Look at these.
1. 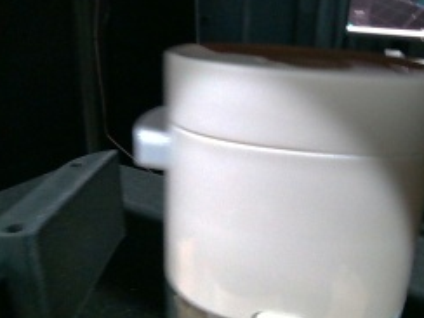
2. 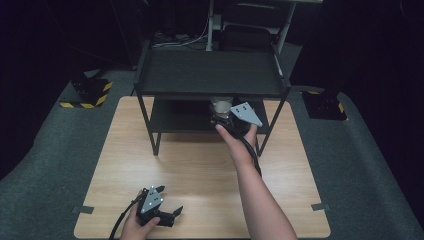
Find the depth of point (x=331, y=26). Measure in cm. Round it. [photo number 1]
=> 165 centimeters
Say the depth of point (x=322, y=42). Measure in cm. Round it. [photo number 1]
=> 169 centimeters
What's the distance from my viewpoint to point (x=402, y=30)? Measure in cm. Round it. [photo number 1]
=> 142 centimeters
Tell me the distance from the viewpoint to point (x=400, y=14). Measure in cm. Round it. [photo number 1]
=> 141 centimeters
